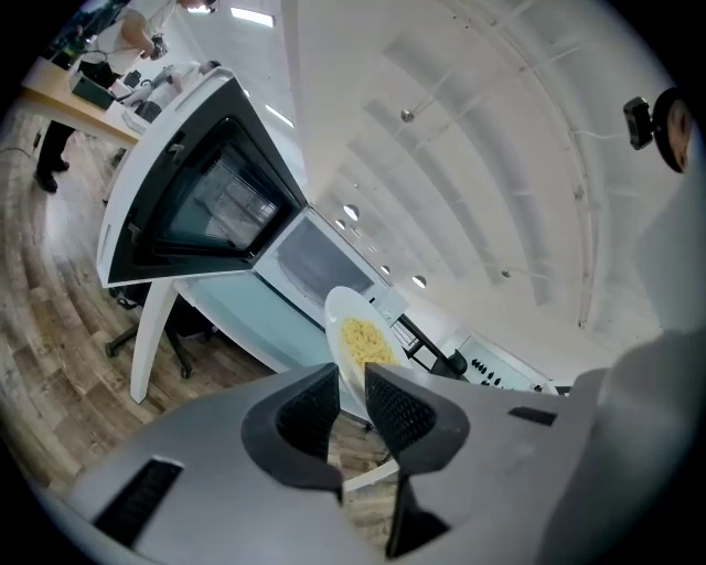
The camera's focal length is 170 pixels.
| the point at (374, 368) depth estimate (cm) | 10 |
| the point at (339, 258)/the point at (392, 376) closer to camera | point at (392, 376) |
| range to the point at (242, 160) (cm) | 16 |
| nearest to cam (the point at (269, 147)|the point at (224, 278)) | point at (269, 147) |
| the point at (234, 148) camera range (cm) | 13 |
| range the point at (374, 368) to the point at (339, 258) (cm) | 66 |
